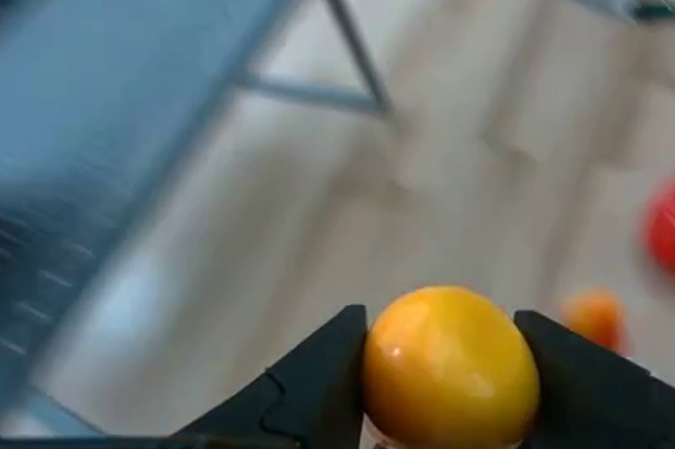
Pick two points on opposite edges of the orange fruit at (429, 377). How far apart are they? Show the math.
Real size ≈ 2.8 cm
Edges: (362, 377), (536, 377)
Size in the image = 536 - 362 = 174 px
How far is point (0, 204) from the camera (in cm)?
25.8
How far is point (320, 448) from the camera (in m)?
0.066
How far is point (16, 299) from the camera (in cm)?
22.2
